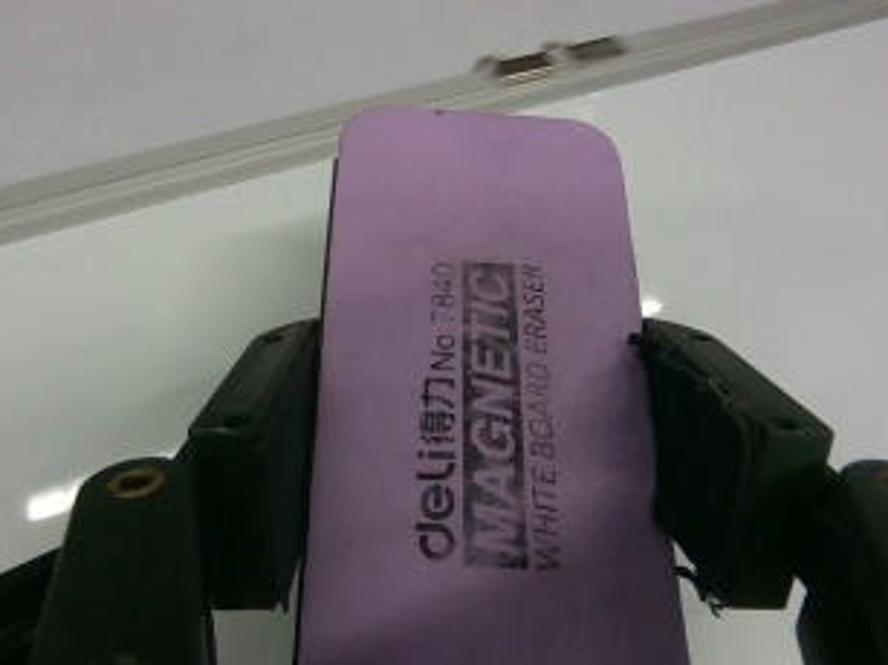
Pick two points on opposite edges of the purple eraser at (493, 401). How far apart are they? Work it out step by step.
Actual size ≈ 4.5 cm
Edges: (319, 401), (646, 401)
Apparent size = 646 − 319 = 327 px
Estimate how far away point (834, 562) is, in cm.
6.1
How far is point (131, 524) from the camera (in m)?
0.06
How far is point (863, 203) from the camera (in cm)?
18.0
